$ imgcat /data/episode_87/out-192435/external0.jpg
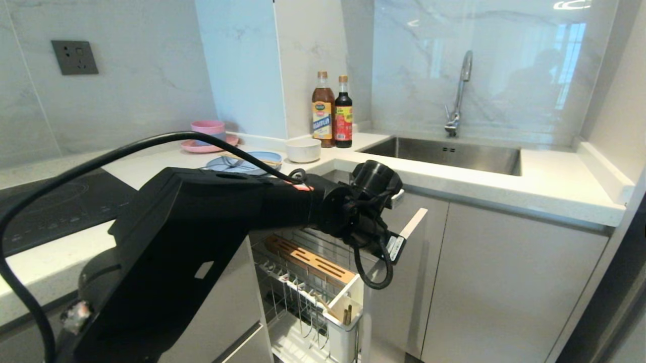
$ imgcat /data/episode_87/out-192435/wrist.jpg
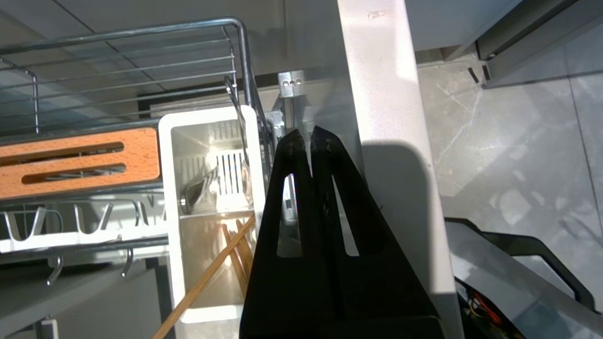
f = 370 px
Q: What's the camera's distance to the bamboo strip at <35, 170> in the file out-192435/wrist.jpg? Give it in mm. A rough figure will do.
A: Relative to the camera, the bamboo strip at <35, 170> in the file out-192435/wrist.jpg sits at a depth of 293 mm.
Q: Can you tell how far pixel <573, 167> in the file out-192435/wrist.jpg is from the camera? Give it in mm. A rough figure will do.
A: The image puts pixel <573, 167> in the file out-192435/wrist.jpg at a depth of 888 mm.
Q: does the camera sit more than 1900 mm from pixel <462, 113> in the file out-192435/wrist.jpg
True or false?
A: false
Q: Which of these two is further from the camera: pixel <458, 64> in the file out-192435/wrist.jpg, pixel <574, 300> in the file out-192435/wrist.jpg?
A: When pixel <458, 64> in the file out-192435/wrist.jpg and pixel <574, 300> in the file out-192435/wrist.jpg are compared by camera distance, the farther is pixel <458, 64> in the file out-192435/wrist.jpg.
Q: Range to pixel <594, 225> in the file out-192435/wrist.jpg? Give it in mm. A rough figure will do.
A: The image puts pixel <594, 225> in the file out-192435/wrist.jpg at a depth of 883 mm.
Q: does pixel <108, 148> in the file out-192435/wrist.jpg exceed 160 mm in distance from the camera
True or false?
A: true
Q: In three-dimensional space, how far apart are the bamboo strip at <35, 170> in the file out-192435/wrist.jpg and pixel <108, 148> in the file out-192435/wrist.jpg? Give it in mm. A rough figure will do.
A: Measured in 3D, the distance from the bamboo strip at <35, 170> in the file out-192435/wrist.jpg to pixel <108, 148> in the file out-192435/wrist.jpg is 64 mm.
